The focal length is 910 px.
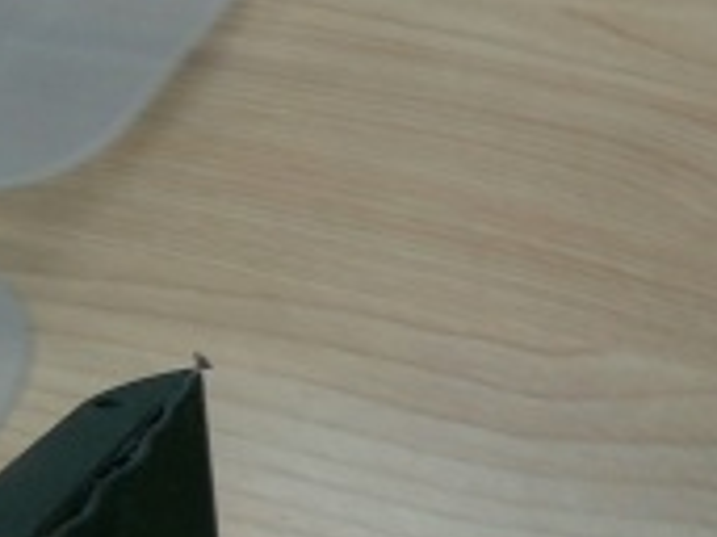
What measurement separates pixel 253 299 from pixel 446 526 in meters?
0.070

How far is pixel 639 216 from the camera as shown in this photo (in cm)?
19.6

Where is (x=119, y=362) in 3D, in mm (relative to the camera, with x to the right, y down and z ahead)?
(-51, 21, 209)

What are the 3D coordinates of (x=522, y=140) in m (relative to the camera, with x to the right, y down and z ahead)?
(0.039, -0.030, 0.216)

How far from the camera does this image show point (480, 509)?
0.549ft

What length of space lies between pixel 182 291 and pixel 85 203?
4.1 cm

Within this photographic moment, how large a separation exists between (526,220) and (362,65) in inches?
2.67

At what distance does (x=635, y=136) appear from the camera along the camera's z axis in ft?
0.684

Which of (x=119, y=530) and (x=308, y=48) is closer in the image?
(x=119, y=530)

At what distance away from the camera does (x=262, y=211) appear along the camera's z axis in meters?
0.224

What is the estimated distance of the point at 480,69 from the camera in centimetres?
23.2

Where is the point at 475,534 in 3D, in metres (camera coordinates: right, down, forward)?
(0.022, 0.049, 0.165)

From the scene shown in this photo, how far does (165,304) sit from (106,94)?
73 mm

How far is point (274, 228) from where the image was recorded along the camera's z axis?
0.219 m

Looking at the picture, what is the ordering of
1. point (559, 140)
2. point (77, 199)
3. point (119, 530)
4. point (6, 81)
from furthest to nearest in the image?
point (6, 81) → point (77, 199) → point (559, 140) → point (119, 530)

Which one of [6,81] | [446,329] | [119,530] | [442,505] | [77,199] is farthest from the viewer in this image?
[6,81]

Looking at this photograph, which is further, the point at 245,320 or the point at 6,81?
the point at 6,81

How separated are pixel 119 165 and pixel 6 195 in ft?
0.097

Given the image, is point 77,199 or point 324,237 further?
point 77,199

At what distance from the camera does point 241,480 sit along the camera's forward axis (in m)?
0.184

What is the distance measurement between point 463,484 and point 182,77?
5.57 inches

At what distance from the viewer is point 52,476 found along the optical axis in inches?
3.05

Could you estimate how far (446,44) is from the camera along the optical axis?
24.0 cm
